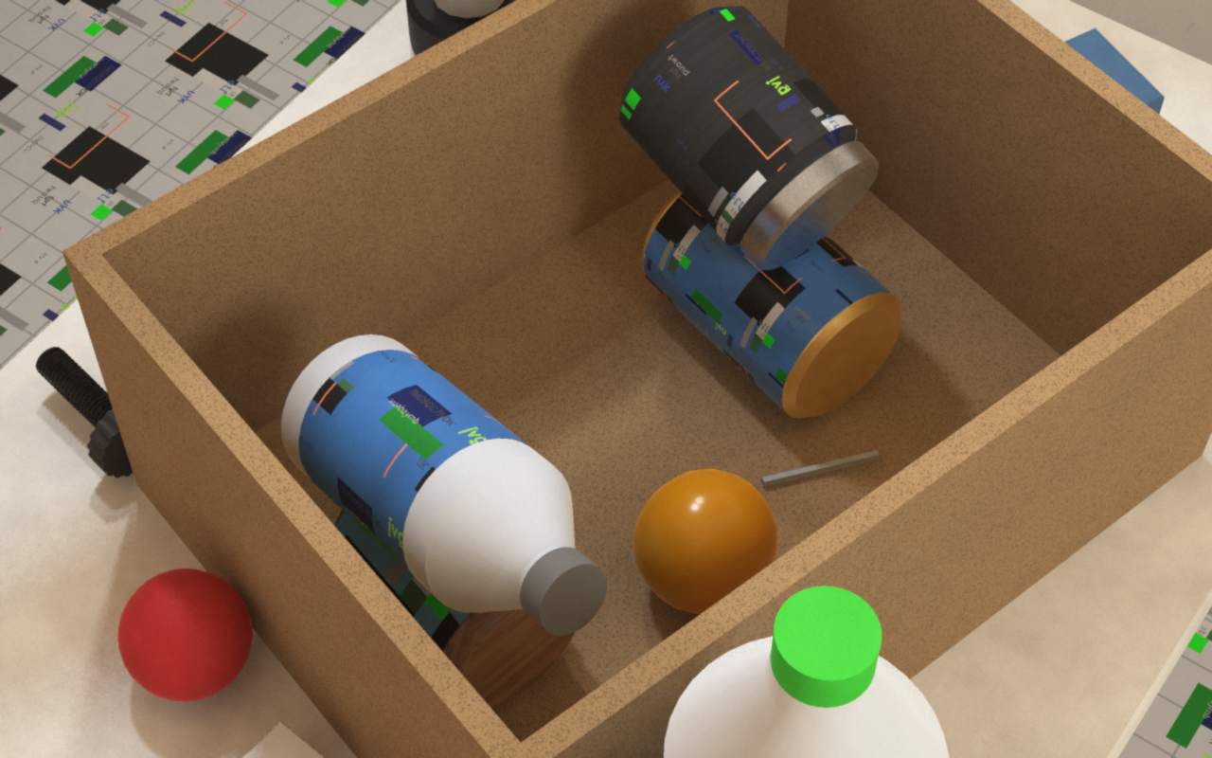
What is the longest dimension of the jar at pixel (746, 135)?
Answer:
It's about 11.5 centimeters long.
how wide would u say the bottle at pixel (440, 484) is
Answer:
I'd say 6.5 centimeters.
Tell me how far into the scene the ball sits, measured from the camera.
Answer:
I'd say 88.7 centimeters.
